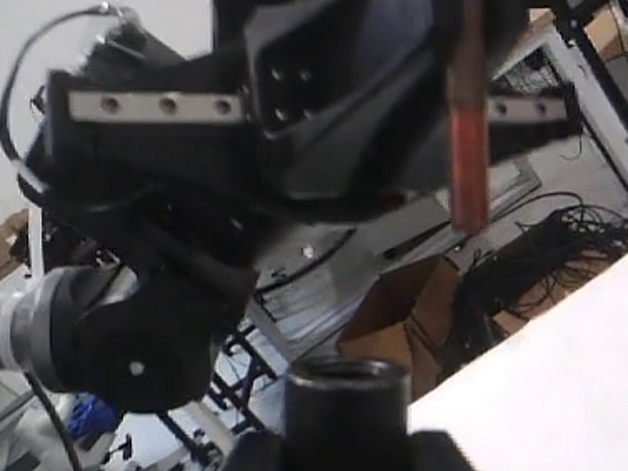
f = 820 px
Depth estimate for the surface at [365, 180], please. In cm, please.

About 22.7 cm from the camera.

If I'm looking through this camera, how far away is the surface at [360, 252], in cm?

343.0 cm, roughly.

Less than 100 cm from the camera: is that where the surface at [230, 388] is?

no

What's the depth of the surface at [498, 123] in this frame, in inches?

That's 10.0 in.

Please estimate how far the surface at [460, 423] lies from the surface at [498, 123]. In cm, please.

Around 46.3 cm.

